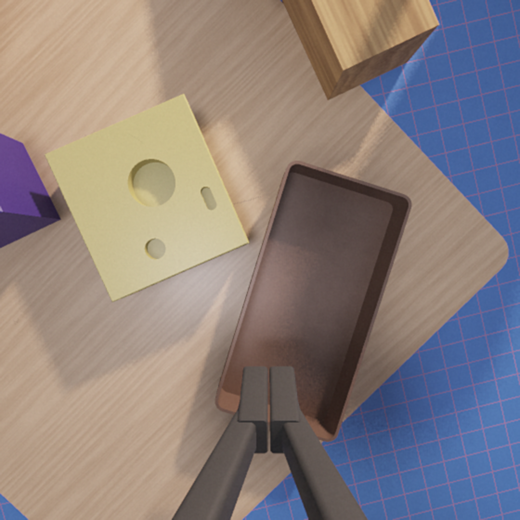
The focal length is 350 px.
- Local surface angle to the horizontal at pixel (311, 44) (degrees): 90
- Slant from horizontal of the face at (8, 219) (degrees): 90
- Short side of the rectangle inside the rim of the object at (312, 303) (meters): 0.06
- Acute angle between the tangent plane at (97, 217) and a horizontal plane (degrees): 0
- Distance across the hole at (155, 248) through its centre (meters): 0.01
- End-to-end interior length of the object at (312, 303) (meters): 0.12
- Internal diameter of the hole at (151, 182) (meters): 0.02
